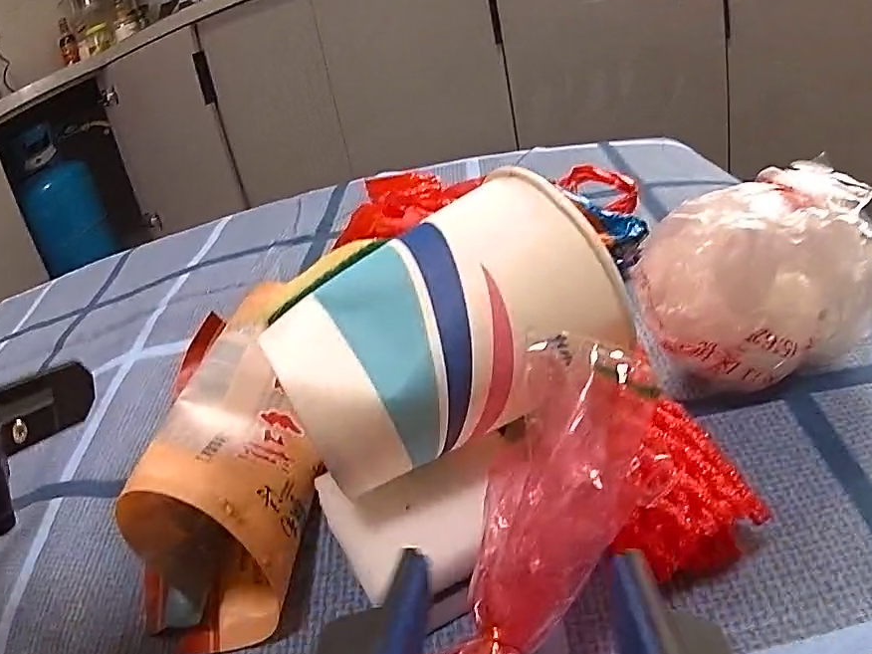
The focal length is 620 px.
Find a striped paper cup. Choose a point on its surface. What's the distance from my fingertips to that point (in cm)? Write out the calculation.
Where the fingertips would meet: pixel (520, 584), depth ≈ 12.9 cm
Striped paper cup: pixel (394, 360), depth ≈ 14.1 cm
Forward = object depth - fingertip depth = 14.1 - 12.9 = 1.2 cm
Right of the fingertips ≈ -2.9 cm
Down from the fingertips ≈ -4.9 cm
Total distance = sqrt(forward^2 + right^2 + down^2) = sqrt(1.2^2 + (-2.9)^2 + (-4.9)^2) = 5.8 cm
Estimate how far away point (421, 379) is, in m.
0.142
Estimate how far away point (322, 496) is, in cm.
17.0
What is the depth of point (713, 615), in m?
0.151
